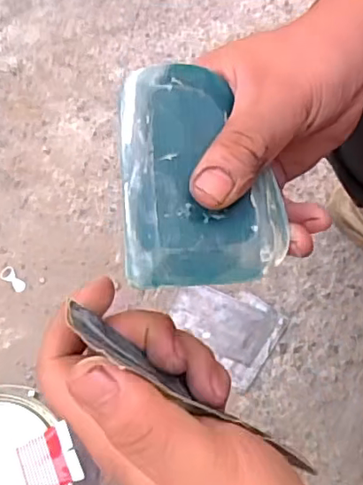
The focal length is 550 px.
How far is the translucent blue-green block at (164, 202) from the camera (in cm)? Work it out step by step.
Edges: (192, 64), (192, 287)
Physical size ≈ 9.7 cm
Size in pixels = 287 − 64 = 223 px
Depth = focal length × physical size ÷ size in pixels = 550 × 9.7 ÷ 223 = 23.9 cm
